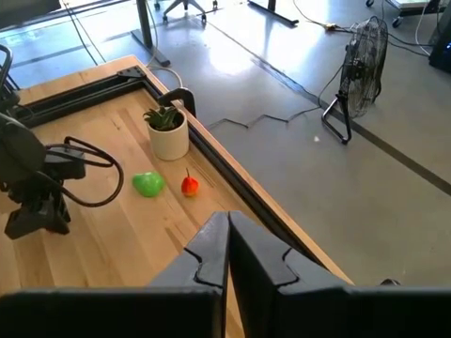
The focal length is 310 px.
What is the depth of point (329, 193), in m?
1.58
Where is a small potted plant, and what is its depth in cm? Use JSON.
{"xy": [167, 131], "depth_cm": 54.9}
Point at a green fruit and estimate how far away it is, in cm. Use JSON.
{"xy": [148, 184], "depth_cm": 53.8}
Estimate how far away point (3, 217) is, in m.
0.53
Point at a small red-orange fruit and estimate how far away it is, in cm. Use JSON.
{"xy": [191, 186], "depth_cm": 52.7}
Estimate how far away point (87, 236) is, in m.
0.49
